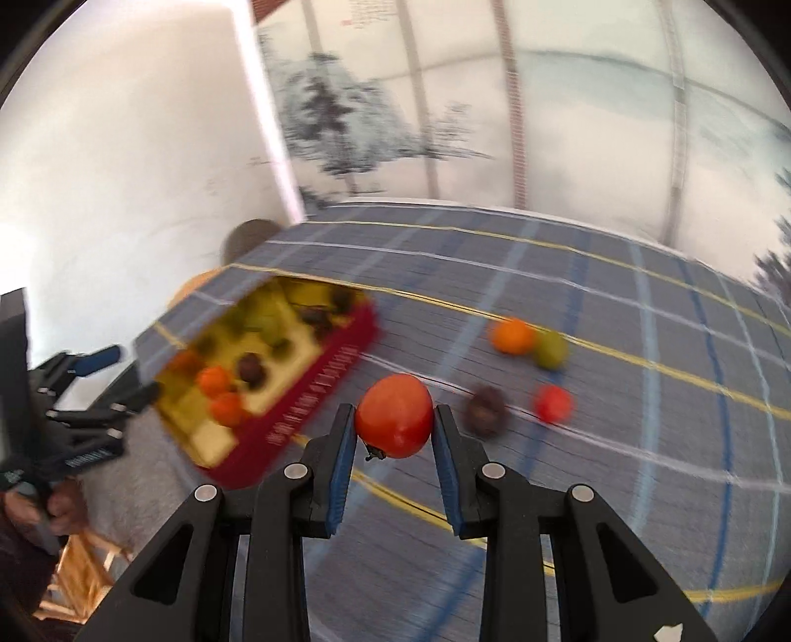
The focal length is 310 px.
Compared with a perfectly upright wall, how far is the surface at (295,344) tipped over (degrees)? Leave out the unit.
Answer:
90
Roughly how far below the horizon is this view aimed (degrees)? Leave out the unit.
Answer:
38
